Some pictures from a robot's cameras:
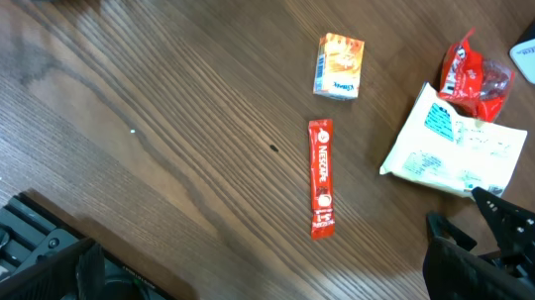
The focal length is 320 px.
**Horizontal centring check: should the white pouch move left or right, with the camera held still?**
left

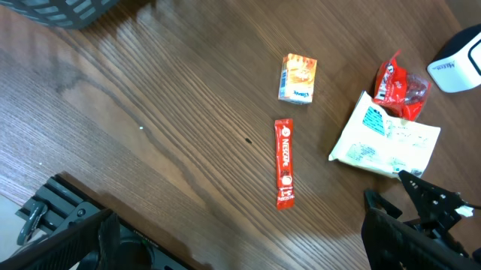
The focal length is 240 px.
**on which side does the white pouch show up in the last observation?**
right

